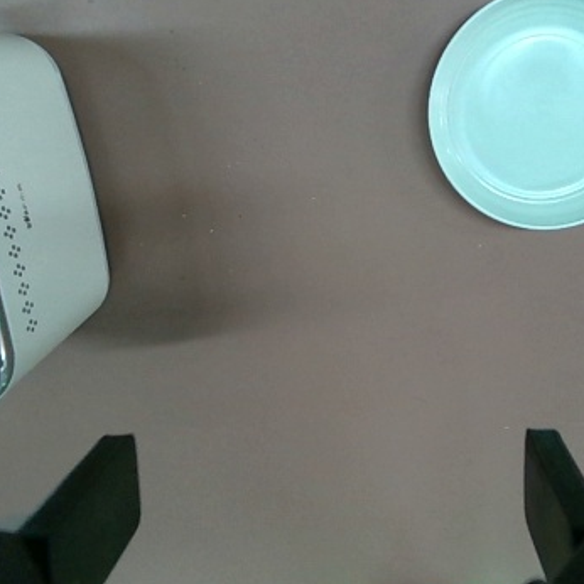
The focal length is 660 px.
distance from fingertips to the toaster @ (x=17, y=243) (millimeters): 351
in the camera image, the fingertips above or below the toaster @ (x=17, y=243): below
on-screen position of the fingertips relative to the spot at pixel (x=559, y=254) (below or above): below
